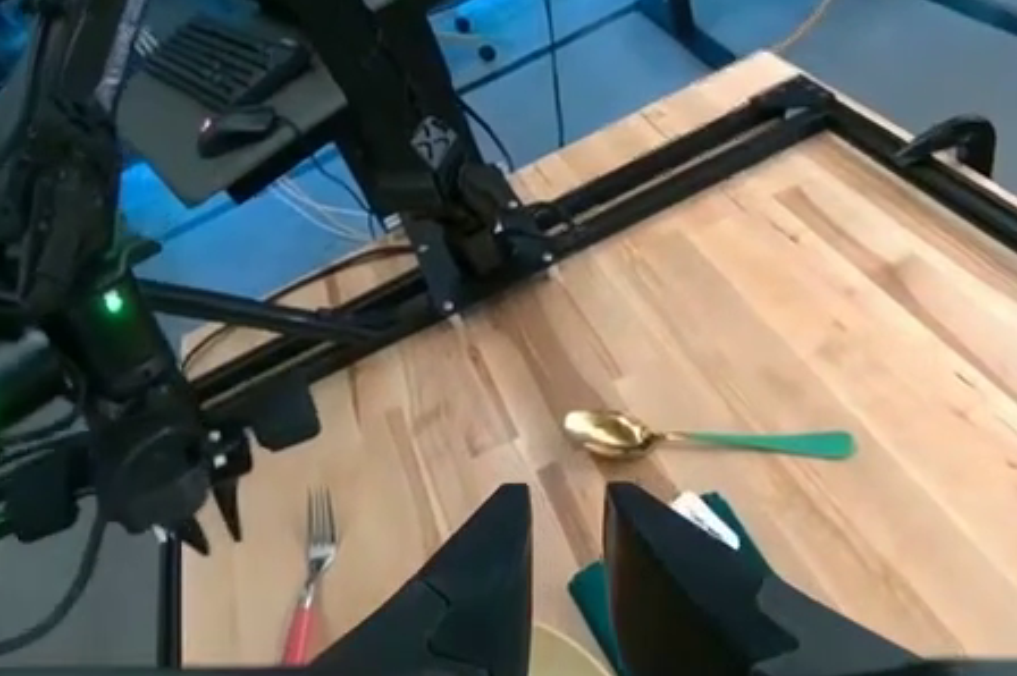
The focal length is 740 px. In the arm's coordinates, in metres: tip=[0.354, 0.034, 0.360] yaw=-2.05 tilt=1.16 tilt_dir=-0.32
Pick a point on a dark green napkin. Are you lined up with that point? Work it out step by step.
Dark green napkin: pixel (589, 588)
Going straight down, the gripper lands: below the image
Offset right in the image ≈ -0.079 m
Offset up in the image ≈ 0.183 m
Image right, in the arm's axes = (cos(yaw), sin(yaw)) = (cos(-2.05), sin(-2.05)) = (-0.461, -0.887)
Image up, in the arm's axes = (-sin(yaw), cos(yaw)) = (0.887, -0.461)
Move = offset right × image right + offset up × image up = -0.079 × (-0.461, -0.887) + 0.183 × (0.887, -0.461) = (0.199, -0.014) m
New position = tip + move = (0.354, 0.034) + (0.199, -0.014) = (0.553, 0.020) m
Distance to move = √(0.199² + (-0.014)²) = 0.199 m
Lined up (within 0.02 m)? 0.199 ≥ 0.02, so no
